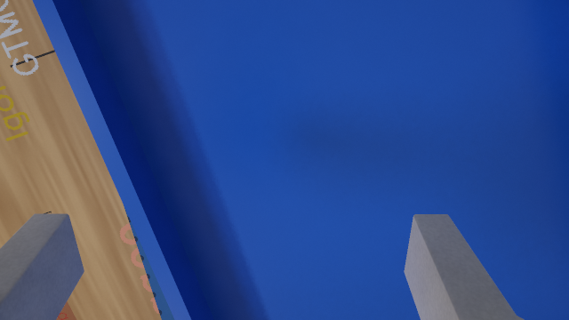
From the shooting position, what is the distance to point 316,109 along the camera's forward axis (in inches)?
7.54

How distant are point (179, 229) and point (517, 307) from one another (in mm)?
171

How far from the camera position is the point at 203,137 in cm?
19.2

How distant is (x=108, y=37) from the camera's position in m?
0.180

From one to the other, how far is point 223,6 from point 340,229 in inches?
4.36

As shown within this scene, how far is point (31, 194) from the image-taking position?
0.198m

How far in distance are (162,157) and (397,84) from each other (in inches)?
4.22

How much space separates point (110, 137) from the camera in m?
0.162

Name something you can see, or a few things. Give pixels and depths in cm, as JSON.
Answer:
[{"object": "tray", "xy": [328, 145], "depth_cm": 19.6}]

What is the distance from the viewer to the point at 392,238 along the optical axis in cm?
20.8

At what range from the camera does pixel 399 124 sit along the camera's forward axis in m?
0.195

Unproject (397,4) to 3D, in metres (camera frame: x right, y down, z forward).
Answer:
(0.047, -0.065, 0.183)

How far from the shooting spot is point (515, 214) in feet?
0.685

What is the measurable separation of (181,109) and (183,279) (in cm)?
7.2

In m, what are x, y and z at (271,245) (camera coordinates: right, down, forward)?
(-0.006, 0.040, 0.205)

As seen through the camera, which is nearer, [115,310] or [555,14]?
[555,14]
